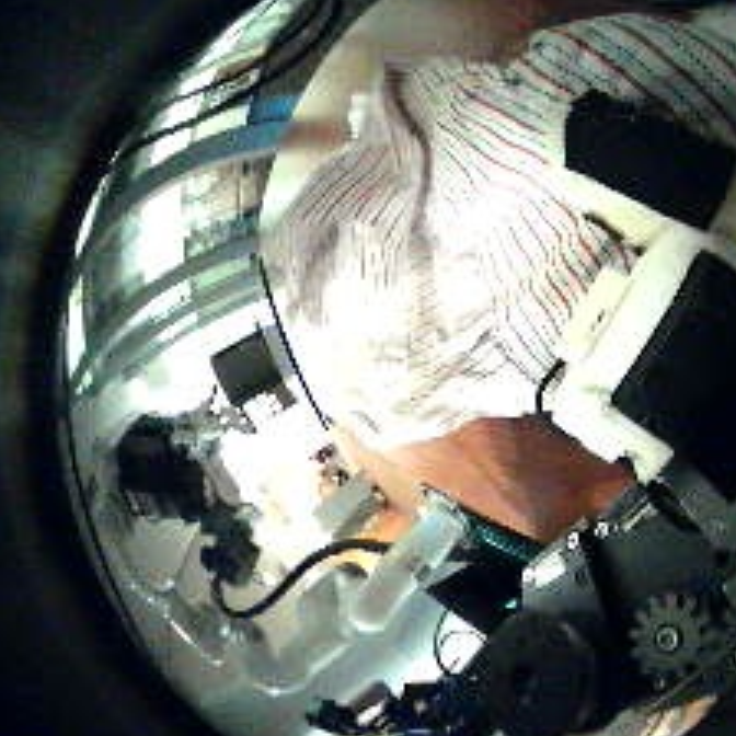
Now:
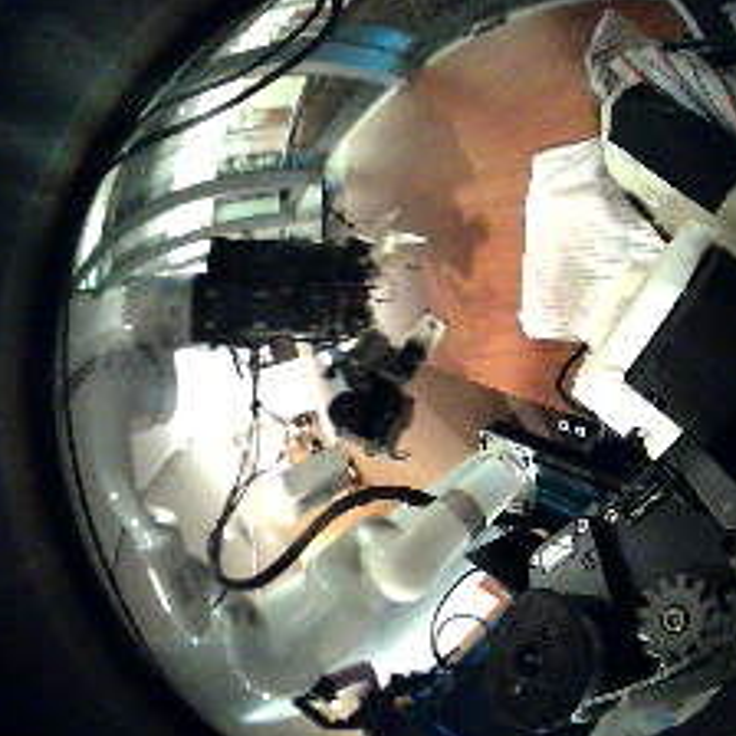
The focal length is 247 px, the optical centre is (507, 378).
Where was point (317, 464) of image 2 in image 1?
[343, 495]
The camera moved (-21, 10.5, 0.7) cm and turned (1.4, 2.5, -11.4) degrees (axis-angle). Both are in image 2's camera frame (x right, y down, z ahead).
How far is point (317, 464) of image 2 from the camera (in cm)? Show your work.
In image 1: (343, 495)
Lens distortion: too large to triangulate
Estimated depth ≈ 460.0 cm
